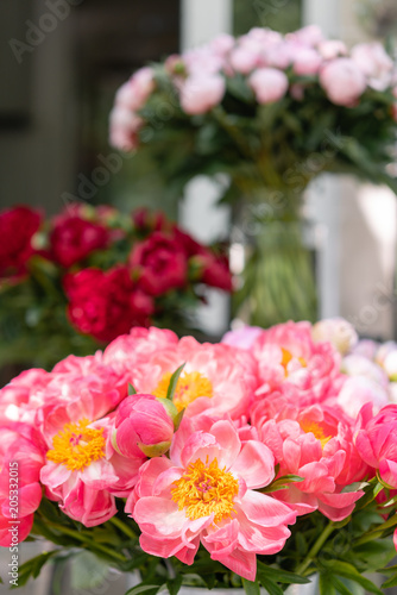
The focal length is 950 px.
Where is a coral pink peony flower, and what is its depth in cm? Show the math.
Position in the image: (212, 501)
Opposite edges: (137, 490), (294, 513)
Apparent size = sqrt((294 - 137)^2 + (513 - 490)^2) = 159 px
Real size ≈ 13.8 cm
Distance = focal length * real size / apparent size = 950 * 13.8 / 159 = 82.5 cm
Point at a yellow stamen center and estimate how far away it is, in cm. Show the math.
Position in the image: (206, 492)
Opposite edges: (172, 487), (235, 495)
Apparent size = sqrt((235 - 172)^2 + (495 - 487)^2) = 64 px
Real size ≈ 5.5 cm
Distance = focal length * real size / apparent size = 950 * 5.5 / 64 = 81.6 cm
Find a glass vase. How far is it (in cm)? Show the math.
Position in the image: (275, 270)
Opposite edges: (271, 219), (278, 323)
Apparent size = sqrt((278 - 271)^2 + (323 - 219)^2) = 104 px
Real size ≈ 22.5 cm
Distance = focal length * real size / apparent size = 950 * 22.5 / 104 = 205.5 cm
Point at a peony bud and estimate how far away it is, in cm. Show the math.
Position in the image: (144, 426)
Opposite edges: (117, 450), (170, 401)
Apparent size = sqrt((170 - 117)^2 + (450 - 401)^2) = 72 px
Real size ≈ 6.3 cm
Distance = focal length * real size / apparent size = 950 * 6.3 / 72 = 83.1 cm
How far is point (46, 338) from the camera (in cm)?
204.7
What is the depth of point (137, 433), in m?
0.82
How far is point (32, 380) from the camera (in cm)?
98.6
